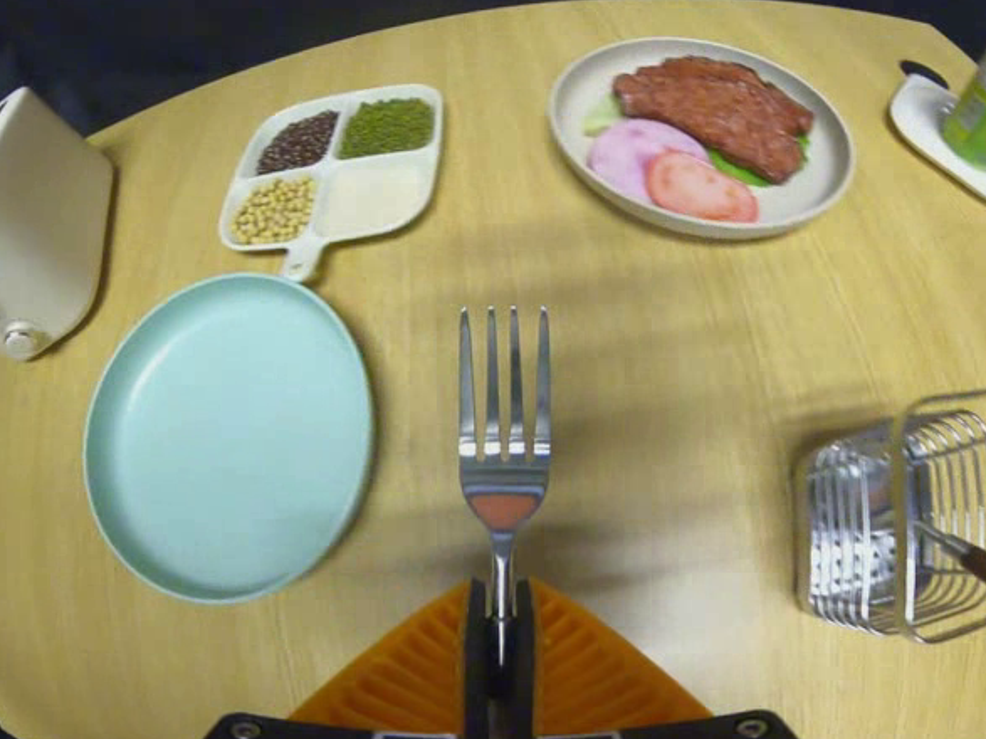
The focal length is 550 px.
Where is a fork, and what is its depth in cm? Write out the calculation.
Pixel: (501, 506)
Endpoints: (462, 491), (545, 491)
Apparent size = 545 - 462 = 83 px
Real size: about 2.2 cm
Depth = focal length * real size / apparent size = 550 * 2.2 / 83 = 14.6 cm
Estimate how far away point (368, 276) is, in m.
0.330
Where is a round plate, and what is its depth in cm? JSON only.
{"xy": [225, 459], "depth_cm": 29.0}
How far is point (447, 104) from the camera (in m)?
0.388
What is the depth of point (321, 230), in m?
0.336
